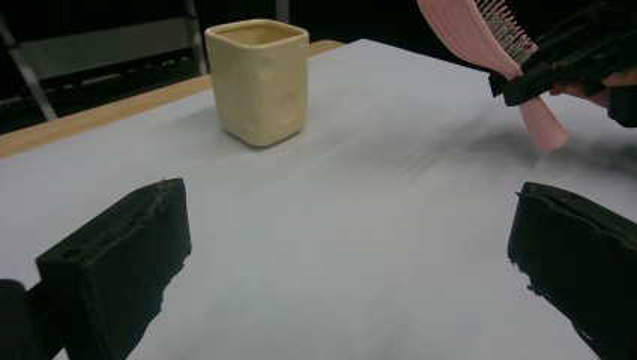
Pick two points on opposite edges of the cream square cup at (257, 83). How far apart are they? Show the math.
Real size ≈ 9.7 cm
Endpoints: (212, 83), (307, 83)
Size in pixels = 307 − 212 = 95 px
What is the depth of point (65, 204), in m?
0.28
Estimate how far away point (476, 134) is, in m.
0.40
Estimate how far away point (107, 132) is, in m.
0.37
